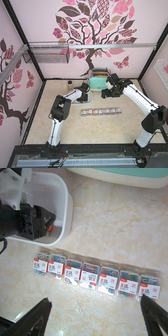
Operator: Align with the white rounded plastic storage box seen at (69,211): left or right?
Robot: Left
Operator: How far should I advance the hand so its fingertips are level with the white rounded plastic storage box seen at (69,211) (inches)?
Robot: 7.9in
